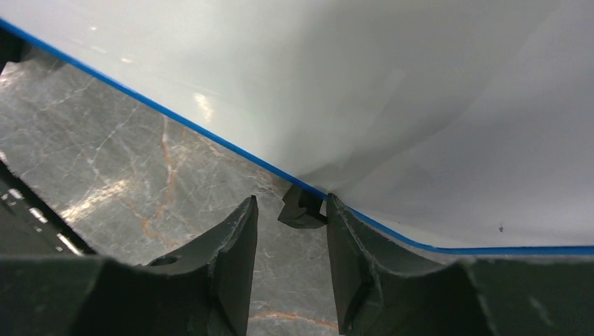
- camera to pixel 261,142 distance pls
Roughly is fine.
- Approximately 16 cm.
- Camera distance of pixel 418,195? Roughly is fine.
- About 18 cm.
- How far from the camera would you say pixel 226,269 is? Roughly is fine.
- Estimated at 8 cm.
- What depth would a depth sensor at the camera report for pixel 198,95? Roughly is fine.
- Around 15 cm.
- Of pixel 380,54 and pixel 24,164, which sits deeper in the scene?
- It's pixel 24,164.
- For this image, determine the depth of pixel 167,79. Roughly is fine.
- It's 15 cm away.
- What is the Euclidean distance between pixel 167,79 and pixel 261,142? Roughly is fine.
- It's about 6 cm.
